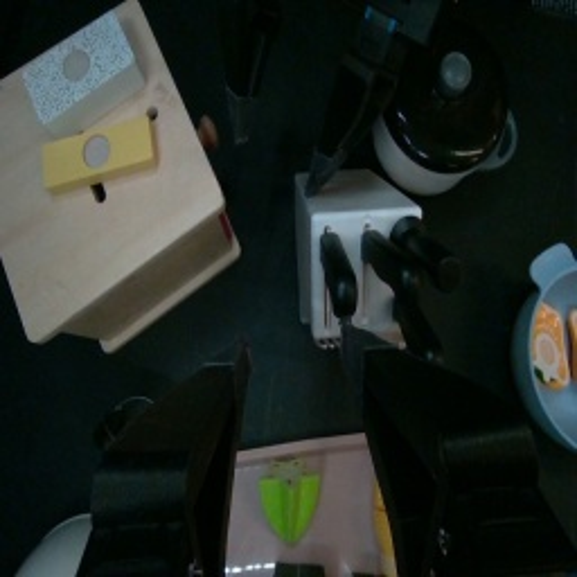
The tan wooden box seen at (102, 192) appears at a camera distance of 0.24 m.
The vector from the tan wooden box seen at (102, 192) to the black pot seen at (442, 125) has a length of 0.26 m.
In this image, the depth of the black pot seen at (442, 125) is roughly 0.29 m.
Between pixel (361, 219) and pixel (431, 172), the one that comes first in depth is pixel (361, 219).
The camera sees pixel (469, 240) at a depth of 0.34 m.
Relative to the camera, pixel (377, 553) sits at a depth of 0.30 m.
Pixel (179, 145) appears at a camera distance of 0.24 m.
